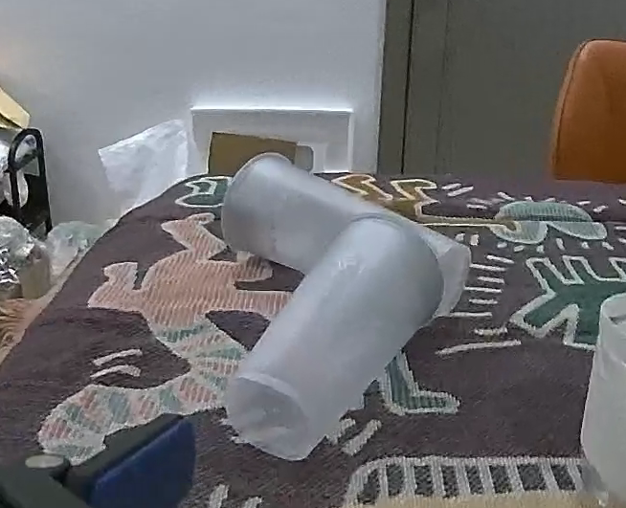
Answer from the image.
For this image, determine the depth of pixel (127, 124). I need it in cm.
193.8 centimeters
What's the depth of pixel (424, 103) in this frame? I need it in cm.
188.5 centimeters
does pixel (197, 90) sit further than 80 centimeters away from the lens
yes
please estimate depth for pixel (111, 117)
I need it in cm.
193.1 centimeters
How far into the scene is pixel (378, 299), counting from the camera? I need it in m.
0.391 meters
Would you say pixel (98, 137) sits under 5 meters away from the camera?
yes
